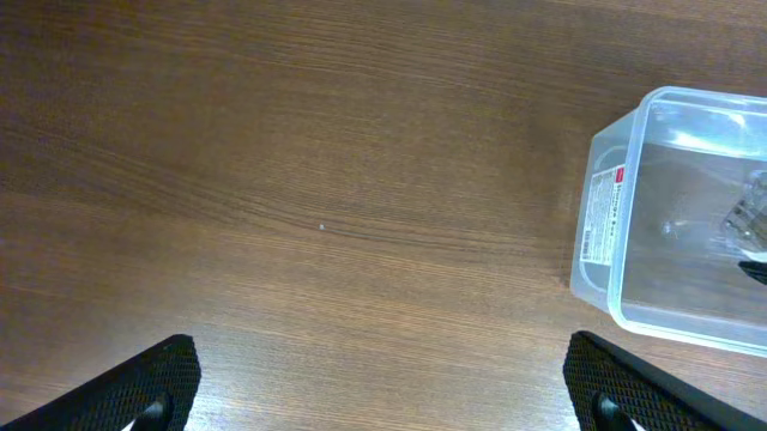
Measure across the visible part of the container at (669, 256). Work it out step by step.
True size ≈ 18.5 cm
Opposite edges: (665, 338), (697, 90)
Size in the image = √((697 - 665)² + (338 - 90)²) = 250 px
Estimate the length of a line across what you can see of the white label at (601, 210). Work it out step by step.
True size ≈ 7.8 cm
Opposite edges: (595, 262), (607, 170)
Size in the image = √((607 - 595)² + (262 - 170)²) = 93 px
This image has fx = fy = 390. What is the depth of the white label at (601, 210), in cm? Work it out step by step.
Distance = focal length × true size / size in the image = 390 × 7.8 / 93 = 32.7 cm
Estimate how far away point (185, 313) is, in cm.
39.6
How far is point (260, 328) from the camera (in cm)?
39.2
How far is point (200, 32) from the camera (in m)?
0.41
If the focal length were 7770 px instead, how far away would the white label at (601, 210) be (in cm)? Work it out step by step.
Distance = focal length × true size / size in the image = 7770 × 7.8 / 93 = 651.7 cm
